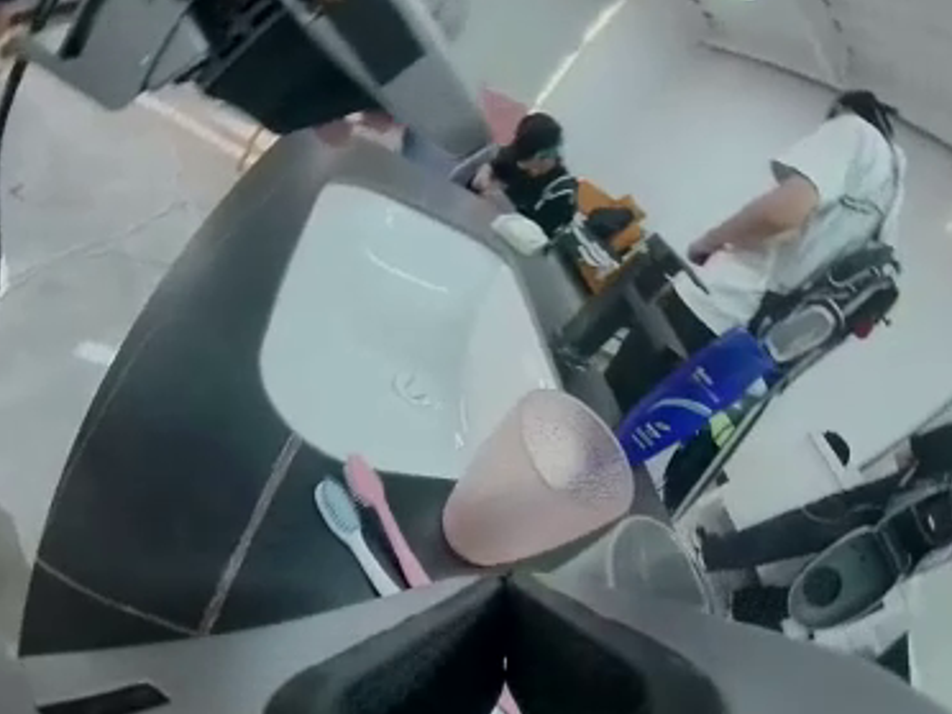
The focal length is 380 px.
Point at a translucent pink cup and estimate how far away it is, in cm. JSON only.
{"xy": [536, 479], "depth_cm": 17.4}
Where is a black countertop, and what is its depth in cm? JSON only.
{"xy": [162, 479], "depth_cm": 14.6}
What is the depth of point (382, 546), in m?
0.198
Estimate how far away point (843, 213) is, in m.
0.608
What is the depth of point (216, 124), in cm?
162.5
